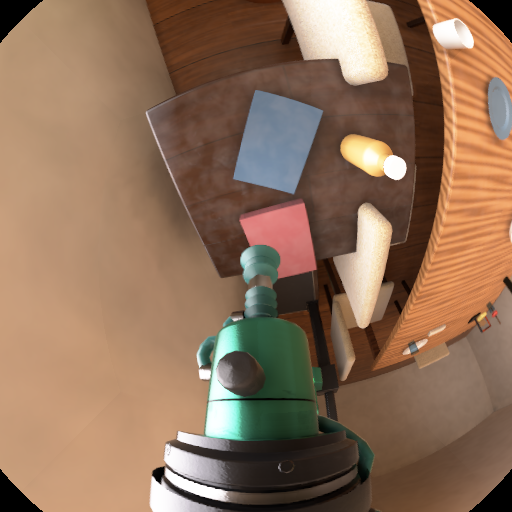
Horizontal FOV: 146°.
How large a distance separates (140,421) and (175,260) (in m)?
0.549

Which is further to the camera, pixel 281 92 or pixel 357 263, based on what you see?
pixel 357 263

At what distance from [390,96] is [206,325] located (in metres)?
1.013

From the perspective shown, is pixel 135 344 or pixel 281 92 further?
pixel 135 344

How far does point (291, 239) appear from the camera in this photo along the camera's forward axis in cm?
50.9

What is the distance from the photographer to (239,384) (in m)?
0.043

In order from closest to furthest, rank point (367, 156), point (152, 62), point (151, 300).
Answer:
point (367, 156) → point (151, 300) → point (152, 62)

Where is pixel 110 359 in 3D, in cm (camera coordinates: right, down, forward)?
(-32.1, 22.8, 31.9)

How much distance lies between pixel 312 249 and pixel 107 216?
0.546m

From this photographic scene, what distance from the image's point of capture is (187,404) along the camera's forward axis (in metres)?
0.520

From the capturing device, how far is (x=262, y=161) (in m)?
0.386

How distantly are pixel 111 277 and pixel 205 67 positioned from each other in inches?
45.66

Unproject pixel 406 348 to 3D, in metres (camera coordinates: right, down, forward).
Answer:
(1.237, 0.760, 1.200)

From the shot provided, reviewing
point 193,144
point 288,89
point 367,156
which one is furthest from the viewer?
point 193,144

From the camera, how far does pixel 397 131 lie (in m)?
0.335

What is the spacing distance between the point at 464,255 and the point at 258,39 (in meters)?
1.542

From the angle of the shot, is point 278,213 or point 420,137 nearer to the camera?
point 278,213

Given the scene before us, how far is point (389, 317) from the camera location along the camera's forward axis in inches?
87.73

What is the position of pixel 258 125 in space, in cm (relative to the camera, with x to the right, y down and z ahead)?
(0.5, -25.7, 33.8)

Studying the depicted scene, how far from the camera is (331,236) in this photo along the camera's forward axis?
53.5cm

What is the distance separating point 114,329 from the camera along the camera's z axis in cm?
36.1

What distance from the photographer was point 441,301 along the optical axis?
2.656 feet

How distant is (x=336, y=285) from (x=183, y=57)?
175.6 cm
